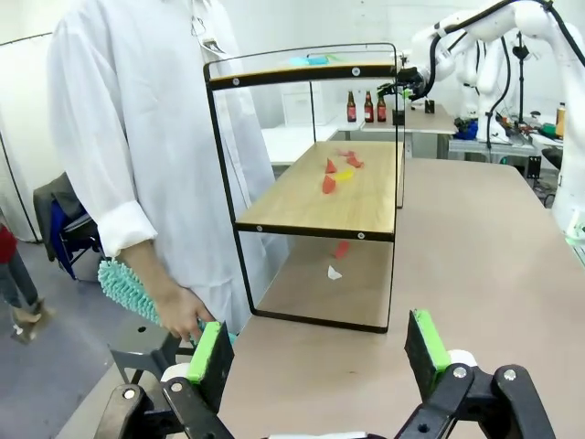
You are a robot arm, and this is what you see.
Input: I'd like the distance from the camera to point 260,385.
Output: Approx. 37.9 cm.
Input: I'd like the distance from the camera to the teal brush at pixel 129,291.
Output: Approx. 65.1 cm.
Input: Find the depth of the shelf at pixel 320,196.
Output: Approx. 47.1 cm.
